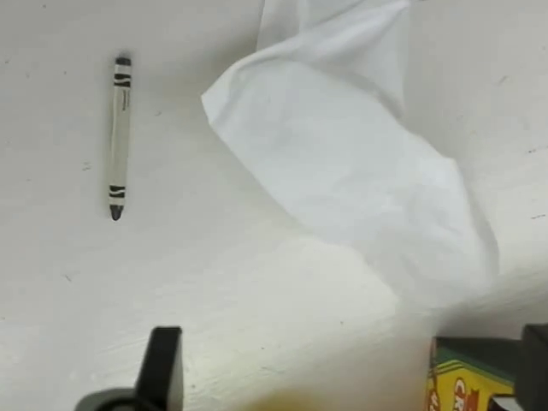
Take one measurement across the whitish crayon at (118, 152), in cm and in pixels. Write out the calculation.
True size ~ 9.3 cm
Opposite edges: (114, 220), (124, 52)
Size in the image = sqrt((124 - 114)**2 + (220 - 52)**2) = 168 px
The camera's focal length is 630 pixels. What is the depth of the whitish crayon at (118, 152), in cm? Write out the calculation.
Distance from the camera = focal length * true size / size in the image = 630 * 9.3 / 168 = 34.9 cm
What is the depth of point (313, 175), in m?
0.329
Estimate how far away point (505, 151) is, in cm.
36.0
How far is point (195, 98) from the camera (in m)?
0.352
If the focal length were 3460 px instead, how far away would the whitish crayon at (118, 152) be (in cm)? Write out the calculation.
Distance from the camera = focal length * true size / size in the image = 3460 * 9.3 / 168 = 191.5 cm
